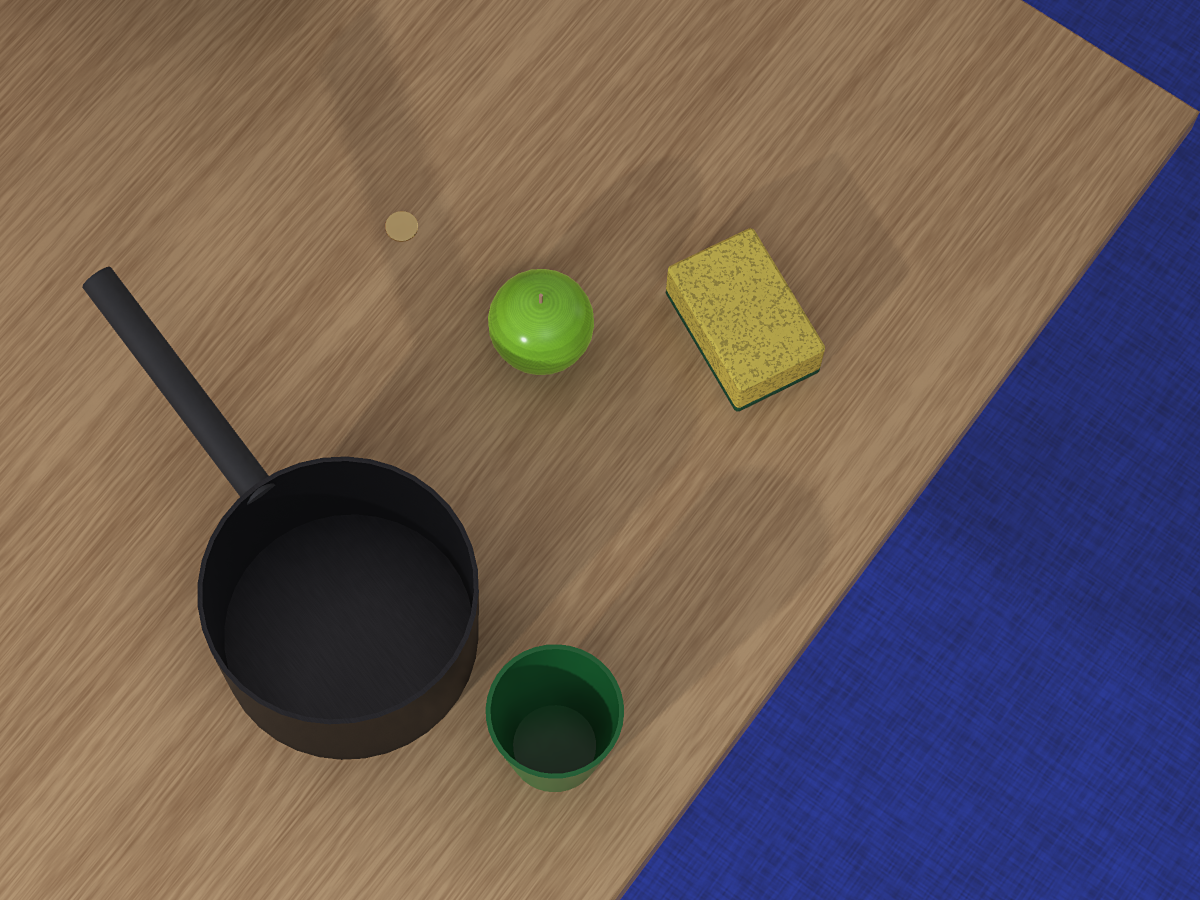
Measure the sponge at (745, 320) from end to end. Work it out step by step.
Physical size ≈ 10.6 cm
Opposite edges: (704, 250), (785, 388)
Size in pixels = √((785 − 704)² + (388 − 250)²) = 160 px
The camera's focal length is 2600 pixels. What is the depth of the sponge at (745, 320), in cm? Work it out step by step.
Depth = focal length × physical size / size in pixels = 2600 × 10.6 / 160 = 172.2 cm
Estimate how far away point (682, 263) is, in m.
1.72
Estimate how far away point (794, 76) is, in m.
1.81
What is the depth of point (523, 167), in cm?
178.3
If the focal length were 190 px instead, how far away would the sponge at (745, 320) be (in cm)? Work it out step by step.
Depth = focal length × physical size / size in pixels = 190 × 10.6 / 160 = 12.6 cm
